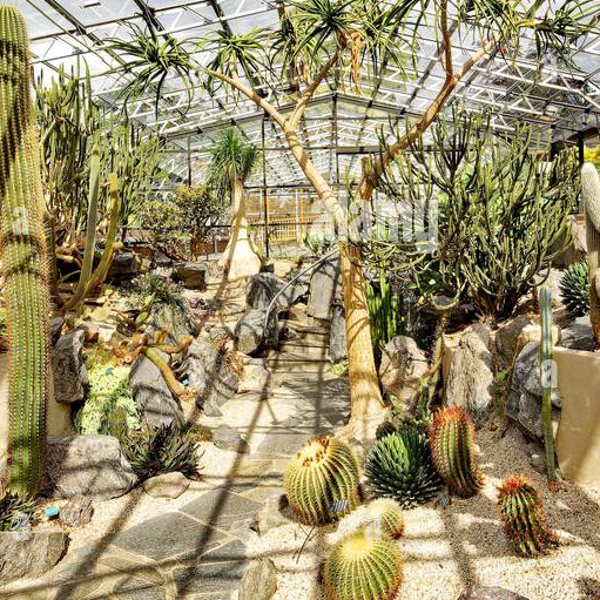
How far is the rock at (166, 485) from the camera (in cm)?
446.1
